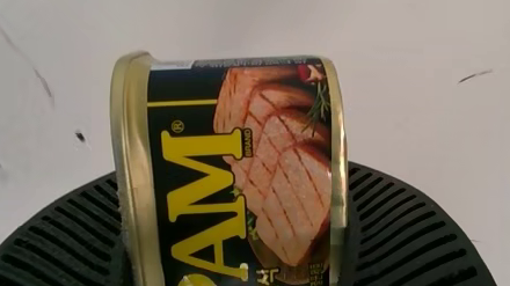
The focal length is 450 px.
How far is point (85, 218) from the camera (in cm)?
10.1
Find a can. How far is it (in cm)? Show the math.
Location: (228, 146)
Edges: (126, 241), (345, 216)
Size in the image = √((345 − 126)² + (241 − 216)²) = 220 px
Actual size ≈ 4.7 cm
Depth = focal length × actual size ÷ size in the image = 450 × 4.7 ÷ 220 = 9.6 cm
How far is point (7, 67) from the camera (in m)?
0.286
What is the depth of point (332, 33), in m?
0.285
